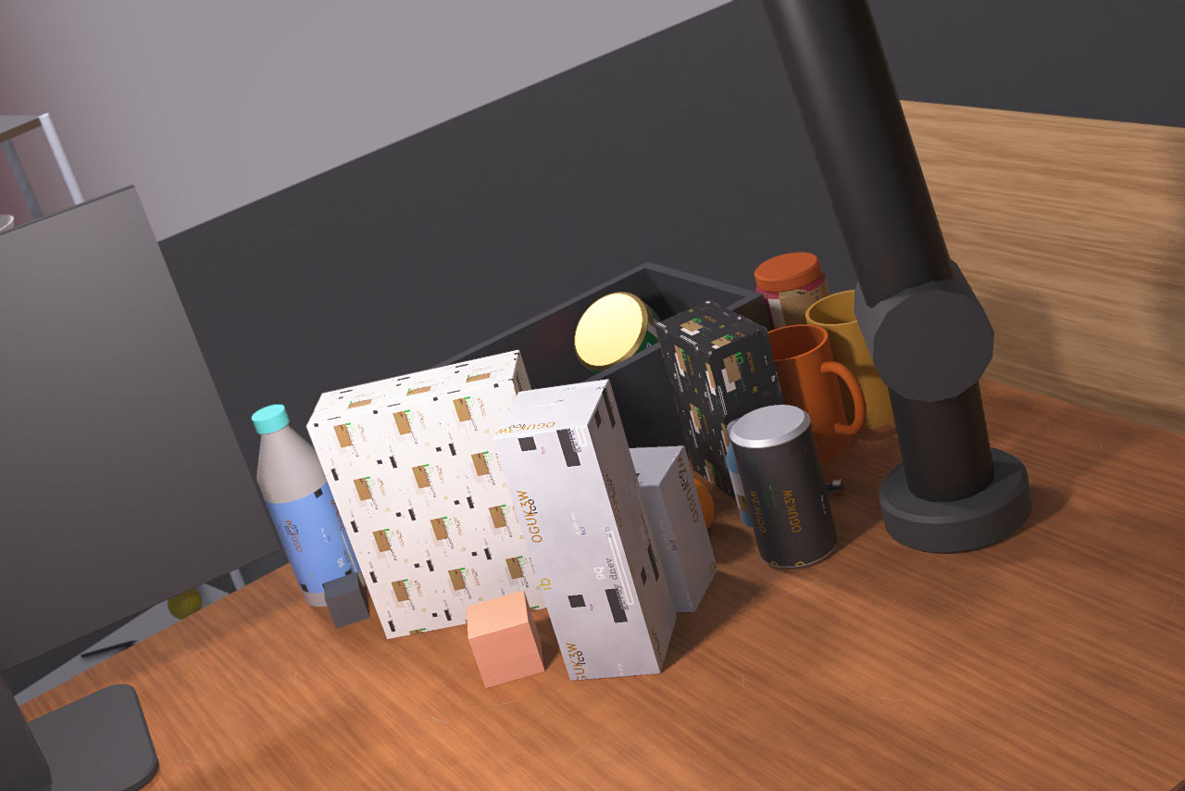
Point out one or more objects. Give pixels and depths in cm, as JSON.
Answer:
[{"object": "cube", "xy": [505, 639], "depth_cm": 123.4}, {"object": "box", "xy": [717, 380], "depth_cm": 134.7}]

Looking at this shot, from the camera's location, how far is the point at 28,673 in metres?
3.074

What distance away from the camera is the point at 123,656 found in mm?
1452

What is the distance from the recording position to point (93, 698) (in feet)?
4.516

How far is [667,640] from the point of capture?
1.237 meters

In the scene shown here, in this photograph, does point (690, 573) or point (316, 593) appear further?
point (316, 593)

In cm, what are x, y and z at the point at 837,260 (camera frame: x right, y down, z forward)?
(60.7, -33.4, 389.5)

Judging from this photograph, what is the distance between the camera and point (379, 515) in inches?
51.28

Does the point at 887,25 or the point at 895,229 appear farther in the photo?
the point at 887,25

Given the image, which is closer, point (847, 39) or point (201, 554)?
point (847, 39)

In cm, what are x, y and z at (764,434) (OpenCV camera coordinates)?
(13.6, 3.1, 124.7)

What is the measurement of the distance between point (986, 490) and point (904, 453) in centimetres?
7.0

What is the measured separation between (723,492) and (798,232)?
2.792m

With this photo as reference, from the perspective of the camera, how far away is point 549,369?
1.627m

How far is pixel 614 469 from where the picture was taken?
1.163m

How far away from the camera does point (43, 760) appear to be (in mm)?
1280

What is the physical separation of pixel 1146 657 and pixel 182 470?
74.6cm

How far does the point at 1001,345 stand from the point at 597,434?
771 millimetres
